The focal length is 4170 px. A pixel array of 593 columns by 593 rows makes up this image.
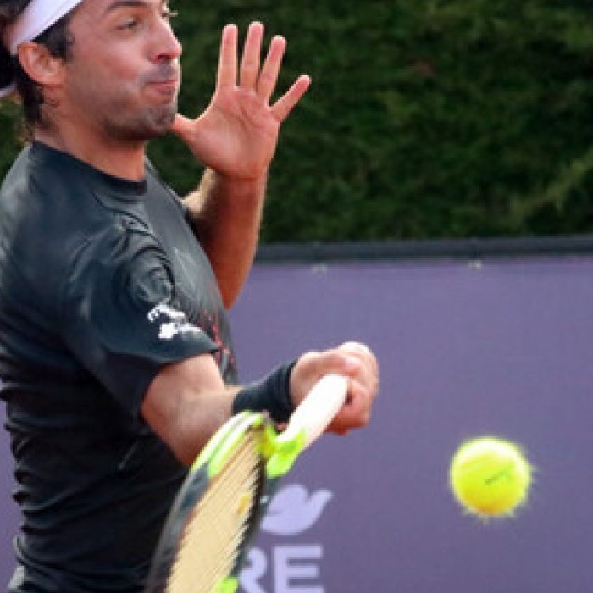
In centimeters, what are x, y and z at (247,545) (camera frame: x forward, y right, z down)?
(571, -7, 34)

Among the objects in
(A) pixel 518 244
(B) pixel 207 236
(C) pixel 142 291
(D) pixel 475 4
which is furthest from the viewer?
(D) pixel 475 4

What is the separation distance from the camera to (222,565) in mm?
5536

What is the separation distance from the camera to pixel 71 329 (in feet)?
19.2

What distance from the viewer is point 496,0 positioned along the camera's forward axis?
54.4 feet

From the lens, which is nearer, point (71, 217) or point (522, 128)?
point (71, 217)

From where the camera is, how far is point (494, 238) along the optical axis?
1522cm

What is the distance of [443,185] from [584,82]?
2.33 ft

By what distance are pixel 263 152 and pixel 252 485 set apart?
2.02 meters

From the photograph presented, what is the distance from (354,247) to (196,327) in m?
8.11

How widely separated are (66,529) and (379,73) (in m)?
10.5

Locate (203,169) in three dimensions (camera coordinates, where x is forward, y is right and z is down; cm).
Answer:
(1669, -37, -51)

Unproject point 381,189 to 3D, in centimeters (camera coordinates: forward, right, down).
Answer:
(1676, 34, -43)

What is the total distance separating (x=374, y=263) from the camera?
553 inches

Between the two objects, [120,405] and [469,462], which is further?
[469,462]

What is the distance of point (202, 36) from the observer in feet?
54.6

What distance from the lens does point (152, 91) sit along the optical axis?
21.0 feet

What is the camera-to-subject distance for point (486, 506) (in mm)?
10148

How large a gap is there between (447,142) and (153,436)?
10.6 m

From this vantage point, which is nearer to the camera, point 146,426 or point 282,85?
point 146,426

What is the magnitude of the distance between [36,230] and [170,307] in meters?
0.37

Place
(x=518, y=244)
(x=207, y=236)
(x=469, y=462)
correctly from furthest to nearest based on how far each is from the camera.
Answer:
(x=518, y=244) > (x=469, y=462) > (x=207, y=236)

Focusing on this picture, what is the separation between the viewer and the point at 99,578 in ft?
20.4
